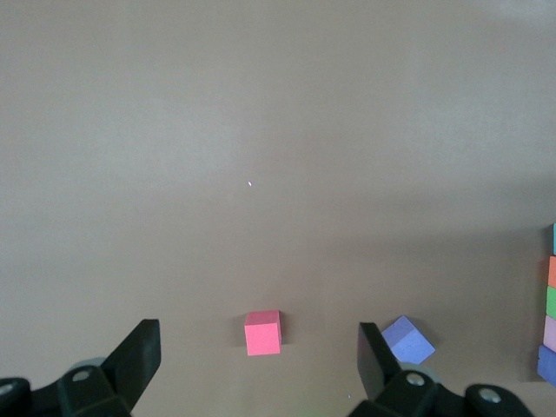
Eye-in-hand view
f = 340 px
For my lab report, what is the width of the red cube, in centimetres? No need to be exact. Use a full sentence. A gripper closing on the red cube needs an opening of about 7cm.
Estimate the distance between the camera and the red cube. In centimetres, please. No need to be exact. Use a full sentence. The camera sees the red cube at a depth of 62cm.
